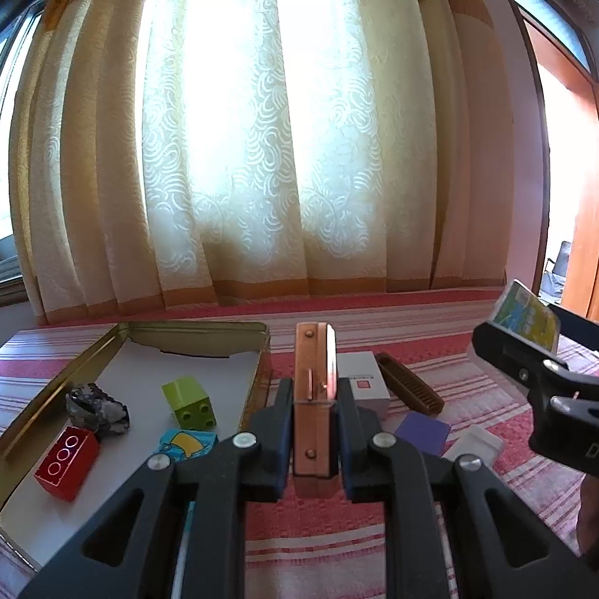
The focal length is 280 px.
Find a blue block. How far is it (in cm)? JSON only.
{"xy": [186, 444], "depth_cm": 15.4}
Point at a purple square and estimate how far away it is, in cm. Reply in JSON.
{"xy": [422, 431], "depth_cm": 19.1}
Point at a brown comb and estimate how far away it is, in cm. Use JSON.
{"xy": [409, 384], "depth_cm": 25.3}
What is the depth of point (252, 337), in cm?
29.4
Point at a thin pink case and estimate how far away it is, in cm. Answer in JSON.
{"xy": [314, 406], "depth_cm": 10.0}
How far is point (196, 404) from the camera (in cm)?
19.6
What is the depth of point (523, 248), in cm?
64.6
